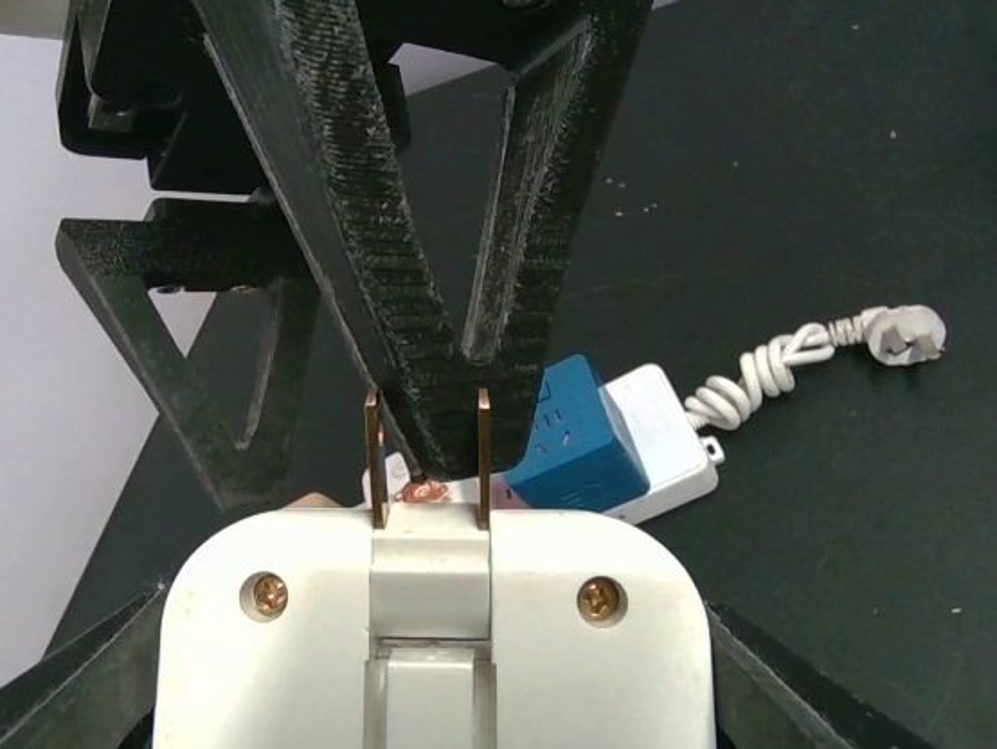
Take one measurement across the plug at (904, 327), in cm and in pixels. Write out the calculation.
Real span ≈ 3.1 cm
Edge pixels: (902, 306), (908, 365)
Span in the image = √((908 − 902)² + (365 − 306)²) = 59 px
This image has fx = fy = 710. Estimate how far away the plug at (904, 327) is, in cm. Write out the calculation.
Depth = focal length × real span / span in the image = 710 × 3.1 / 59 = 37.3 cm
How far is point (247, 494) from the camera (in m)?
0.167
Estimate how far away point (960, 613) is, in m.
0.301
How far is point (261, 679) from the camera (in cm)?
8.1
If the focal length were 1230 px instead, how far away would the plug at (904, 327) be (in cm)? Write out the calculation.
Depth = focal length × real span / span in the image = 1230 × 3.1 / 59 = 64.6 cm
